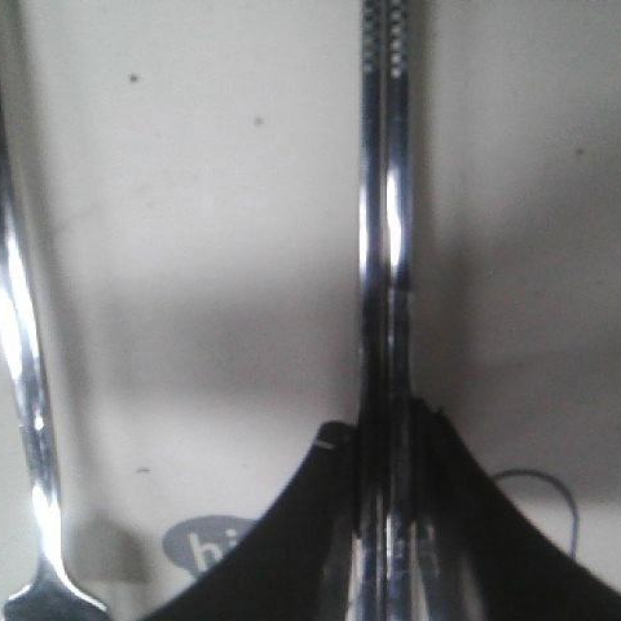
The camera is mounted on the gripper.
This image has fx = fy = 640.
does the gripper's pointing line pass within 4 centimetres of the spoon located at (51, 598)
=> Nope
